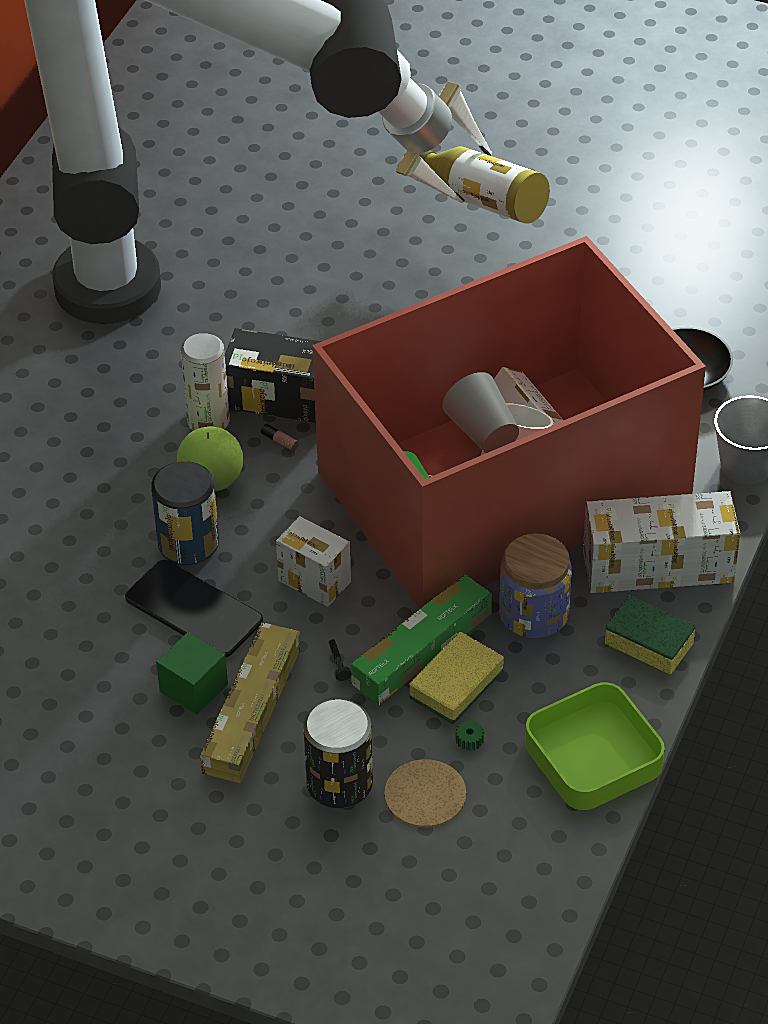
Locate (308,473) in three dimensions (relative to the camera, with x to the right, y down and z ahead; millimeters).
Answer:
(-93, -48, 3378)

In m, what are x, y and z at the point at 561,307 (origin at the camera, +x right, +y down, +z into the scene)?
(0.220, -0.253, 3.391)

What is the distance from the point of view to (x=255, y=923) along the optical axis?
2.938 meters

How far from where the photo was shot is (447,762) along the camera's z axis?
307.8 cm

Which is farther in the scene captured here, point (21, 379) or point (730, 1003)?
point (730, 1003)

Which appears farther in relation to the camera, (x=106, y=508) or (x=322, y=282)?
(x=322, y=282)

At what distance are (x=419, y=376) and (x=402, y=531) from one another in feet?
0.814

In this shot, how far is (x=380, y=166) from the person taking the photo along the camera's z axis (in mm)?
3761

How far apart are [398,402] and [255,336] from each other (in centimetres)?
21.1

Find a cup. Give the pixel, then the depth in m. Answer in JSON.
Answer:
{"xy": [481, 411], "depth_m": 3.169}

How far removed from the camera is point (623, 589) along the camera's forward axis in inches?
127.61

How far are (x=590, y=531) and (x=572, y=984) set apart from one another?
0.568 metres

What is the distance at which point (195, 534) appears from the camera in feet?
10.625

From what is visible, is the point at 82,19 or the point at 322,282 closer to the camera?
the point at 82,19

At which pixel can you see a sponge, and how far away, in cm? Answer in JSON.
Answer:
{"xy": [456, 677], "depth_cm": 312.3}

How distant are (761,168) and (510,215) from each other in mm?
464

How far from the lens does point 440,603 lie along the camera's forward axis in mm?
3184

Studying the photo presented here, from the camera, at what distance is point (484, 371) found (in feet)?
11.150

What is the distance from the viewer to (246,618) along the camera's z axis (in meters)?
3.212
